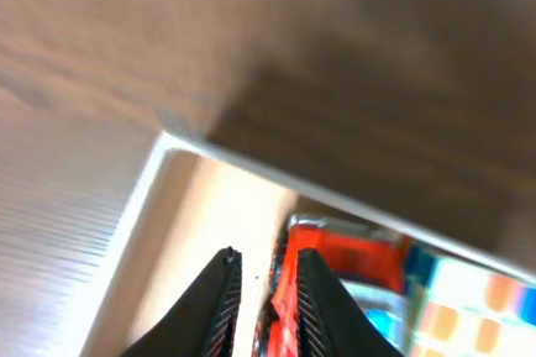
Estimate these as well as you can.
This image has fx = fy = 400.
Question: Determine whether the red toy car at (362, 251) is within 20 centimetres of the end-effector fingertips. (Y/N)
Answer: Y

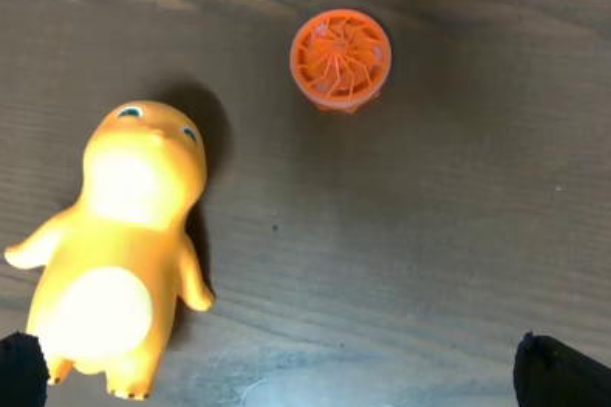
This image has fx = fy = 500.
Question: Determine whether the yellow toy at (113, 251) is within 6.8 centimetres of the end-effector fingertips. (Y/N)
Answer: N

